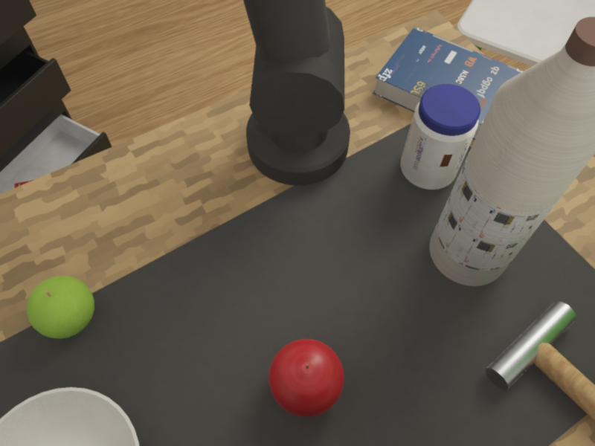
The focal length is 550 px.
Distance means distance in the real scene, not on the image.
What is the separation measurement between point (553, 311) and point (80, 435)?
0.48 meters

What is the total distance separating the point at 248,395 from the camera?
1.785 feet

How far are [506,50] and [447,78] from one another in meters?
0.85

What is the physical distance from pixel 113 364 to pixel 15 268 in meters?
0.17

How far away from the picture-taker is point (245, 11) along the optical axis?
2197 millimetres

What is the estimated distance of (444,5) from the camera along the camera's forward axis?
222.4 cm

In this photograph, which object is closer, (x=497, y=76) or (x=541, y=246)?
(x=541, y=246)

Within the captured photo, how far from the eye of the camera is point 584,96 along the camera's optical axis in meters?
0.38

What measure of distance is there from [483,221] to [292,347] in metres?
0.21

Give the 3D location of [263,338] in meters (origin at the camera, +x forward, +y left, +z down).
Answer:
(0.573, 0.035, 0.121)

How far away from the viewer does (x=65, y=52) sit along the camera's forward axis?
2.07m

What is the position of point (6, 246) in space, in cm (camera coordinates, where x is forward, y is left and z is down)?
(62.7, 33.3, 2.7)

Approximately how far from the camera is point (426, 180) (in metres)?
0.65

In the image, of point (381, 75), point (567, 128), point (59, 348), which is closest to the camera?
point (567, 128)

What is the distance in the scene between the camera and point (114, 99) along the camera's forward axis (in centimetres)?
195.4

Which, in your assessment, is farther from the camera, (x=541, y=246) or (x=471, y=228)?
(x=541, y=246)

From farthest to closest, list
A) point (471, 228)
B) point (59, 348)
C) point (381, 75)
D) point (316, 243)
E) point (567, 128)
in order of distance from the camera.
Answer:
point (381, 75)
point (316, 243)
point (59, 348)
point (471, 228)
point (567, 128)

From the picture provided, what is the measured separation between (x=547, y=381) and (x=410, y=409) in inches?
5.66

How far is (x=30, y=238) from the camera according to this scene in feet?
2.07

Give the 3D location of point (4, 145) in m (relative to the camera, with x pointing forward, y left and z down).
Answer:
(1.474, 0.787, -0.209)

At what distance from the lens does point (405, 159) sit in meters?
0.65

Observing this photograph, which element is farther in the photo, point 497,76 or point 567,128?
point 497,76

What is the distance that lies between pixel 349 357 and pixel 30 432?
313 millimetres
